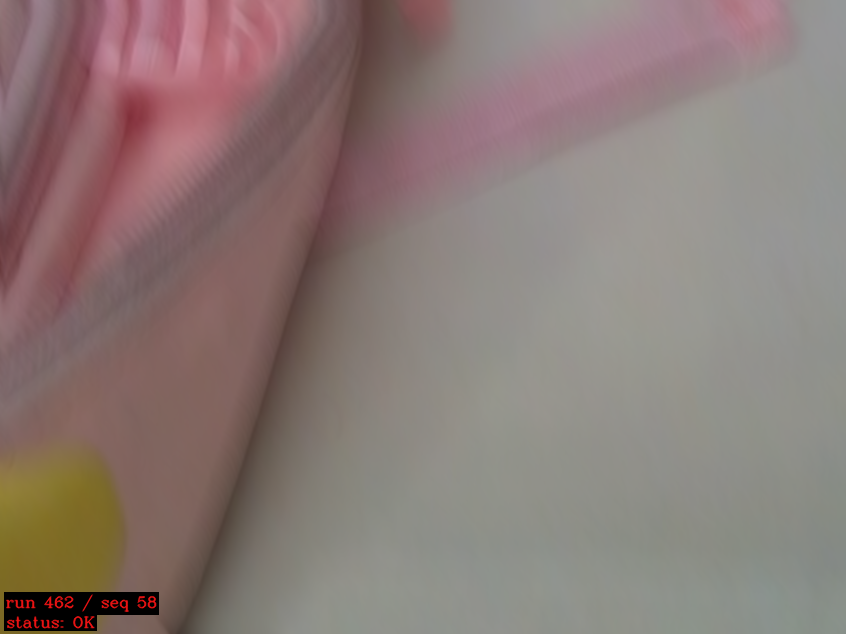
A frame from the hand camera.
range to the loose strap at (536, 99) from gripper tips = 13.9 centimeters
